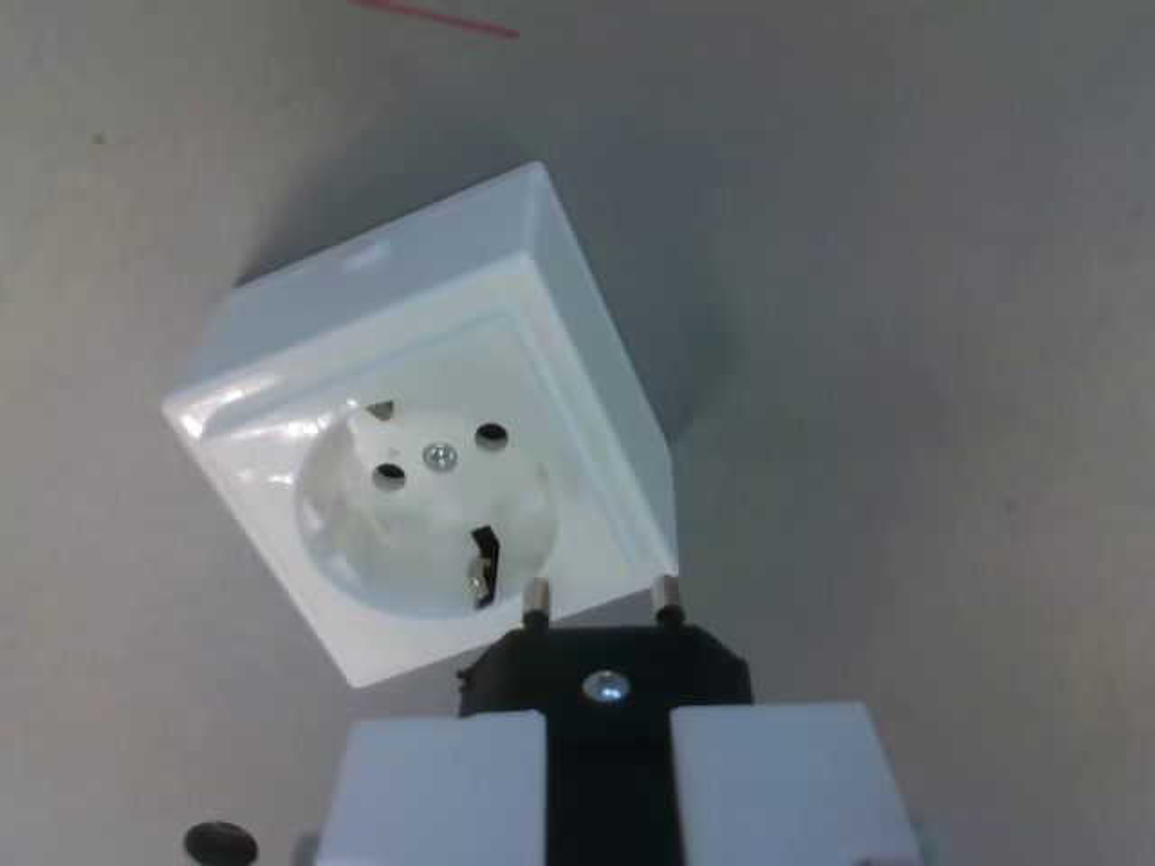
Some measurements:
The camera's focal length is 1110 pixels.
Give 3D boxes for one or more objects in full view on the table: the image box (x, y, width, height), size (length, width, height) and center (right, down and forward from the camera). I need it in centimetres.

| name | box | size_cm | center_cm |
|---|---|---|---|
| white power socket | [164, 164, 515, 522] | [5.9, 5.8, 5.2] | [-2.1, -0.4, 18.9] |

